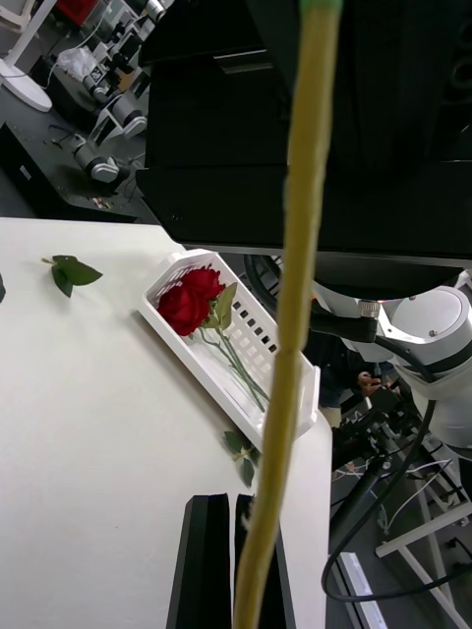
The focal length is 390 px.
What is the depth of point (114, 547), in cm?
36.3
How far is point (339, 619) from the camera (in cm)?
174.8
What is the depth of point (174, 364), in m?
0.656
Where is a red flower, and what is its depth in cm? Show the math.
Position in the image: (184, 311)
Endpoints: (167, 292), (200, 324)
Size in the image = √((200 − 167)² + (324 − 292)²) = 46 px
Real size ≈ 8.5 cm
Depth = focal length × real size ÷ size in the image = 390 × 8.5 ÷ 46 = 72.1 cm
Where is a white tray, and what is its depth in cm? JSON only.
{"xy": [253, 332], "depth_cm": 86.3}
